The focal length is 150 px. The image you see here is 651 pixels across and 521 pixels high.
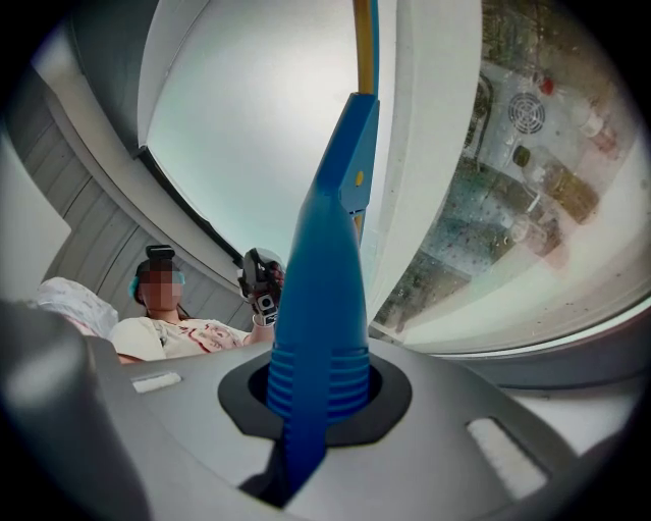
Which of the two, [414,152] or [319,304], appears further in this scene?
[414,152]

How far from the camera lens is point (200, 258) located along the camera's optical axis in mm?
1507

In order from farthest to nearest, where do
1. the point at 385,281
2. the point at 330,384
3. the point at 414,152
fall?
the point at 385,281, the point at 414,152, the point at 330,384

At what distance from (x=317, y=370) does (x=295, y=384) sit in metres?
0.011

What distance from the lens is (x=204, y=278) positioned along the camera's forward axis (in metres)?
1.875

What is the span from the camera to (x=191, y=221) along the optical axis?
1.262 m

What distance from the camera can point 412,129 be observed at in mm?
80

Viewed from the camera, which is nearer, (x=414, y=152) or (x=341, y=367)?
(x=341, y=367)

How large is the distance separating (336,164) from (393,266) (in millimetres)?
184

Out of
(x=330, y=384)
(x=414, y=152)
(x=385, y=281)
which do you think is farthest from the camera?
(x=385, y=281)

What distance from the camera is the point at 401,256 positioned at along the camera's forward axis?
19.9cm

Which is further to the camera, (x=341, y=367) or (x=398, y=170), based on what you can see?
(x=398, y=170)

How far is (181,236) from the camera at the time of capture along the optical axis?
4.022ft

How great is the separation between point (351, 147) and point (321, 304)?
9.7 cm

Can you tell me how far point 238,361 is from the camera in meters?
0.066

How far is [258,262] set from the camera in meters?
0.295

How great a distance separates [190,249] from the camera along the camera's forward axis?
53.54 inches

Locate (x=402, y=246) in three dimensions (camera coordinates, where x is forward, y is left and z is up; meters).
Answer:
(0.182, -0.098, 0.018)

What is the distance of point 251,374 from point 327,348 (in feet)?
0.129

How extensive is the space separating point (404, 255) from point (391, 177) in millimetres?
111

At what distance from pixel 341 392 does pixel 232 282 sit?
97.69 inches

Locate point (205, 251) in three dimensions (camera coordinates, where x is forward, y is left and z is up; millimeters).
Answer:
(1539, 1421, 98)

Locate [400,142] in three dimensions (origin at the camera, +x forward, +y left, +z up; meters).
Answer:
(0.092, -0.058, 0.089)
